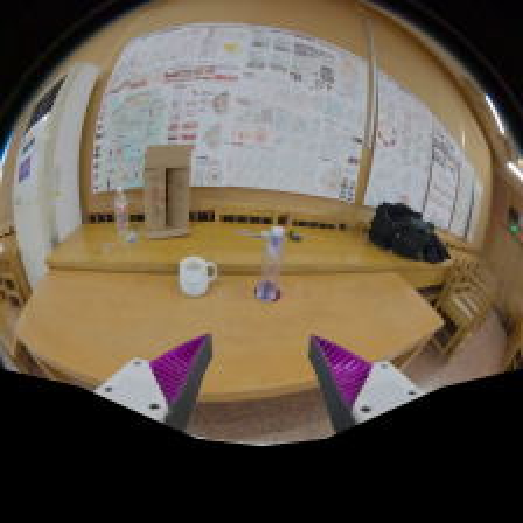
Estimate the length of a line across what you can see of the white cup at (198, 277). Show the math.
True size ~ 11.5 cm
Edge pixels: (198, 257), (198, 295)
Apparent size = 295 - 257 = 38 px
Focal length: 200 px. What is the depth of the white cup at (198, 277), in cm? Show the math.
Distance = focal length * true size / apparent size = 200 * 11.5 / 38 = 60.5 cm
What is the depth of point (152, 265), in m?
0.65
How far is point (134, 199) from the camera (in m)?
0.95
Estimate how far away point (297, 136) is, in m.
0.97
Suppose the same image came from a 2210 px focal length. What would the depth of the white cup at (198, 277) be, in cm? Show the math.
Distance = focal length * true size / apparent size = 2210 * 11.5 / 38 = 668.8 cm
